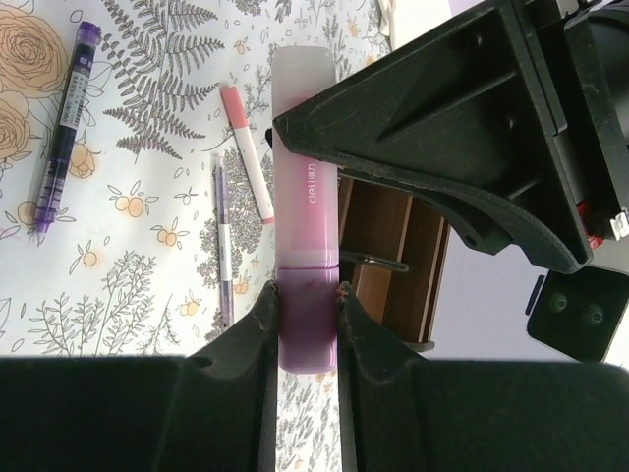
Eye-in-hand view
Ranking the surface at column 435, row 52 and the surface at column 212, row 252 by depth, the farther comes out as the surface at column 212, row 252.
Ranking the surface at column 430, row 234 and the surface at column 33, row 143 by depth, the farther comes out as the surface at column 430, row 234.
Ranking the surface at column 219, row 138 and the surface at column 117, row 124 by depth, the farther comes out as the surface at column 219, row 138.
The surface at column 408, row 291 sits 16.1 inches from the camera.
